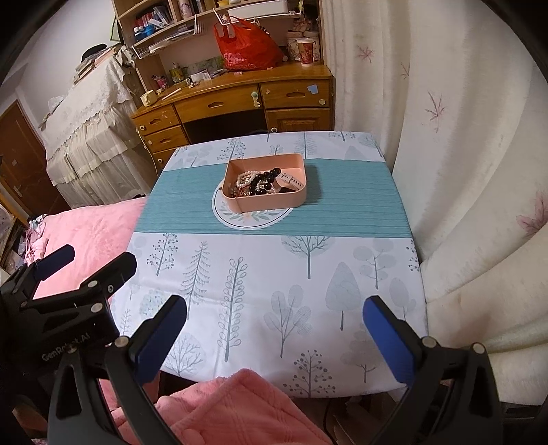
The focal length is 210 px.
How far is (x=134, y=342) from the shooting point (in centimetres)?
6.4

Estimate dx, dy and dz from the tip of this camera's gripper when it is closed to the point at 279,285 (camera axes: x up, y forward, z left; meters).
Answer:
(-0.049, 0.221, -0.006)

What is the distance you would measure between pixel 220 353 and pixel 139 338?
28.0cm

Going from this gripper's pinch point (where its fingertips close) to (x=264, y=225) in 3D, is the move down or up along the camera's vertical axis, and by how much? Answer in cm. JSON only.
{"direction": "up", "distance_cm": 5.6}

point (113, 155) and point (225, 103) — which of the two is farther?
point (113, 155)

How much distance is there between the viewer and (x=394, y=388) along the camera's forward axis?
0.226 meters

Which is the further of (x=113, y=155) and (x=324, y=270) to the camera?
(x=113, y=155)

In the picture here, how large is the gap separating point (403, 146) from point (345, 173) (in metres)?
0.161

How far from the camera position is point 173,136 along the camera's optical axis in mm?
1077

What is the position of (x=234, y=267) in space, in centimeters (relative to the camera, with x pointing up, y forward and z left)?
(-5.9, 38.0, 7.4)

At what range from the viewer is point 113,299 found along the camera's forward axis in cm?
37.6

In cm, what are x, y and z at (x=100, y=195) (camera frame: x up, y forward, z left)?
(35.4, 133.7, 152.5)

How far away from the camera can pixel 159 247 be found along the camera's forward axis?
1.417 feet

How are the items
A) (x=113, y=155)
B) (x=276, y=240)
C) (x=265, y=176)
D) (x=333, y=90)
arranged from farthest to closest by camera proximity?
(x=113, y=155), (x=333, y=90), (x=265, y=176), (x=276, y=240)

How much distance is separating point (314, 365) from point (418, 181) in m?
0.370

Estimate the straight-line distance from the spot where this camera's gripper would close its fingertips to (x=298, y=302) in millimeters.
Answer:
218

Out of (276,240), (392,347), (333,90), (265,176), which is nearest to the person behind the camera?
(392,347)

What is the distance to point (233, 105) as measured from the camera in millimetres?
914

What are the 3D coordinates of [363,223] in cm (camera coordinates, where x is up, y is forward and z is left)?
(2.5, 38.9, -17.6)

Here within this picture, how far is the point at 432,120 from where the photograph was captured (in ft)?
0.707

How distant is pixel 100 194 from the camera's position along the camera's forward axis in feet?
4.368

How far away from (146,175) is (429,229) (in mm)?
1605

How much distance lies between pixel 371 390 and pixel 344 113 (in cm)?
79.2

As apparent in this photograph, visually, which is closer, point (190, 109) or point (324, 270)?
point (324, 270)

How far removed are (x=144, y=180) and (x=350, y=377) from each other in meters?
1.581

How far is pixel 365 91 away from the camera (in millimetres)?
501

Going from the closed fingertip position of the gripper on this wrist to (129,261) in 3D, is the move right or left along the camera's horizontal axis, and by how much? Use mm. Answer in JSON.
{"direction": "left", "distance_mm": 105}
